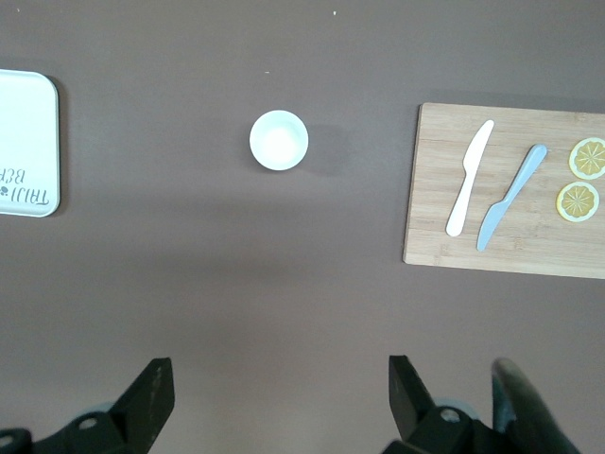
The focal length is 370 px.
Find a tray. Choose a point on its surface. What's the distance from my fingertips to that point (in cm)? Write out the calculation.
Where the fingertips would meet: pixel (280, 361), depth ≈ 16.4 cm
Tray: pixel (29, 123), depth ≈ 56.5 cm
Ahead = object depth - fingertip depth = 56.5 - 16.4 = 40.1 cm
Right of the fingertips ≈ -41.8 cm
Down from the fingertips ≈ -22.4 cm
Total distance = √(ahead² + right² + down²) = √(40.1² + (-41.8)² + (-22.4)²) = 62.1 cm
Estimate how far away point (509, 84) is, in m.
0.526
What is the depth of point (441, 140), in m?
0.529
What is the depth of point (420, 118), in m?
0.529
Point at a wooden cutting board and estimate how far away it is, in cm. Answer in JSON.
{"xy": [434, 189], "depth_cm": 54.0}
